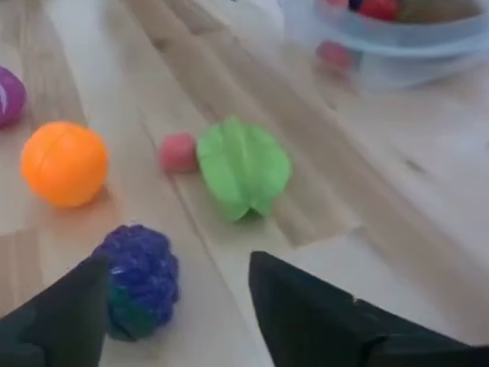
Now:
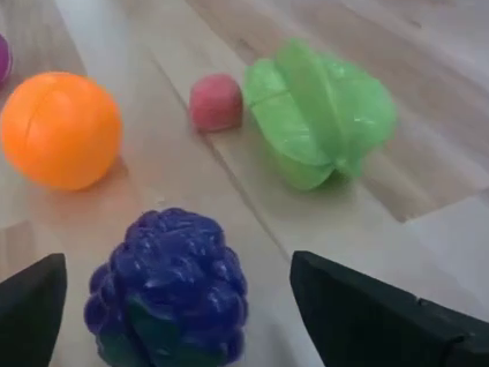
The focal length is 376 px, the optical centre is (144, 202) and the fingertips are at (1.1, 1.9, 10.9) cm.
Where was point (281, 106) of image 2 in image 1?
[219, 162]
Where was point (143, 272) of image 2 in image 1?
[112, 262]
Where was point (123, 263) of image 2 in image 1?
[101, 256]
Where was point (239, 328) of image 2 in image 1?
[170, 303]
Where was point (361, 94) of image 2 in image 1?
[270, 159]
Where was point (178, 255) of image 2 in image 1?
[136, 252]
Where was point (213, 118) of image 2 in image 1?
[175, 164]
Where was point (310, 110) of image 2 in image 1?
[236, 167]
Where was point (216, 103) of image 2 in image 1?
[177, 153]
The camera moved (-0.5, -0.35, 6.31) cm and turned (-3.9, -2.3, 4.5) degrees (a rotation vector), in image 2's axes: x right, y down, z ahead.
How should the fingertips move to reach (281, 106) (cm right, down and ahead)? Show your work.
Same point in image 1: (219, 162)
Lens distortion: small
Without the rotation = (219, 162) rotated by (3.9, 2.3, -4.5) degrees = (231, 129)
Shift in x = 231 - 281 = -50 px
Pixels from centre = 231 - 144 = 87 px
Depth = (focal length * move right - pixels from centre * move ahead) / shift = (376 * (-0.5) - 87 * 6.31) / (-50) = (-188 - 548.97) / (-50) = -736.97 / (-50) = 14.7 cm
Right of the camera = (x - centre x) * depth / focal length = (281 - 144) * 14.7 / 376 = 5.4 cm
Down from the camera = (y - centre y) * depth / focal length = (106 - 202) * 14.7 / 376 = -3.8 cm
From the fingertips = (right, down, depth) - fingertips = (5.4, -3.8, 14.7) - (1.1, 1.9, 10.9) = (4.3, -5.7, 3.8) cm
Between the fingers? no
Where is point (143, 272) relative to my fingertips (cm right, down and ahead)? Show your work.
Same point in image 1: (112, 262)
Lens distortion: small
Without the rotation = (112, 262) rotated by (3.9, 2.3, -4.5) degrees = (131, 238)
Shift in y = 238 - 272 = -34 px
Pixels from centre = 238 - 202 = 36 px
Depth = (focal length * move down - pixels from centre * move ahead) / shift = (376 * (-0.35) - 36 * 6.31) / (-34) = (-131.6 - 227.16) / (-34) = -358.76 / (-34) = 10.6 cm
Right of the camera = (x - centre x) * depth / focal length = (143 - 144) * 10.6 / 376 = 0.0 cm
Down from the camera = (y - centre y) * depth / focal length = (272 - 202) * 10.6 / 376 = 2.0 cm
From the fingertips = (right, down, depth) - fingertips = (0.0, 2.0, 10.6) - (1.1, 1.9, 10.9) = (-1.1, 0.1, -0.3) cm
Between the fingers? yes
